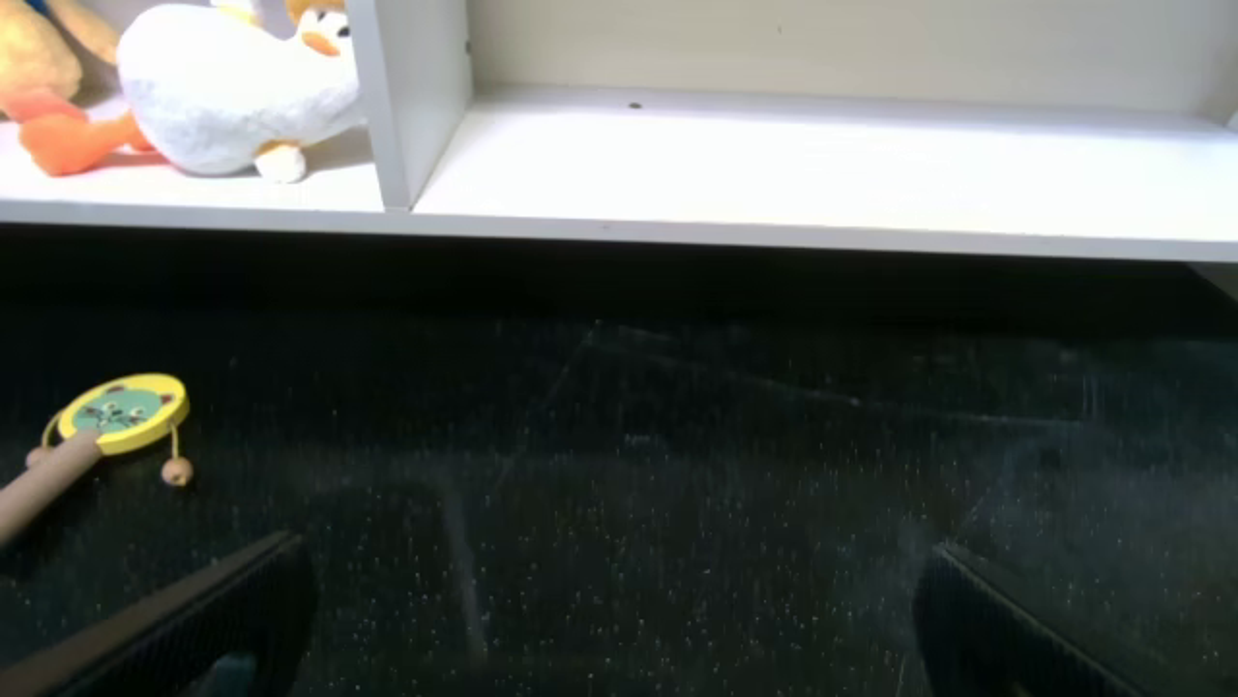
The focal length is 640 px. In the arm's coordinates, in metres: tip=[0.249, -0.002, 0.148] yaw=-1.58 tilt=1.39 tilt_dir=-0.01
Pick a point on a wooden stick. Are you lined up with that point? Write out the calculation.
Wooden stick: pixel (47, 484)
Spot straight below the gripper: below the image
Error right in the image ≈ -0.233 m
Error up in the image ≈ 0.104 m
Image right, in the arm's axes = (cos(yaw), sin(yaw)) = (cos(-1.58), sin(-1.58)) = (-0.009, -1.000)
Image up, in the arm's axes = (-sin(yaw), cos(yaw)) = (1.000, -0.009)
Move = error right * image right + error up * image up = -0.233 * (-0.009, -1.000) + 0.104 * (1.000, -0.009) = (0.106, 0.232) m
New position = tip + move = (0.249, -0.002) + (0.106, 0.232) = (0.355, 0.230) m
Distance to move = sqrt(0.106^2 + 0.232^2) = 0.255 m
Lined up (within 0.02 m)? 0.255 >= 0.02, so no
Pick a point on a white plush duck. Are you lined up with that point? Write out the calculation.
White plush duck: pixel (221, 88)
Spot straight below the gripper: below the image
Error right in the image ≈ -0.181 m
Error up in the image ≈ 0.231 m
Image right, in the arm's axes = (cos(yaw), sin(yaw)) = (cos(-1.58), sin(-1.58)) = (-0.009, -1.000)
Image up, in the arm's axes = (-sin(yaw), cos(yaw)) = (1.000, -0.009)
Move = error right * image right + error up * image up = -0.181 * (-0.009, -1.000) + 0.231 * (1.000, -0.009) = (0.233, 0.179) m
New position = tip + move = (0.249, -0.002) + (0.233, 0.179) = (0.482, 0.177) m
Distance to move = sqrt(0.233^2 + 0.179^2) = 0.294 m
Lined up (within 0.02 m)? 0.294 >= 0.02, so no
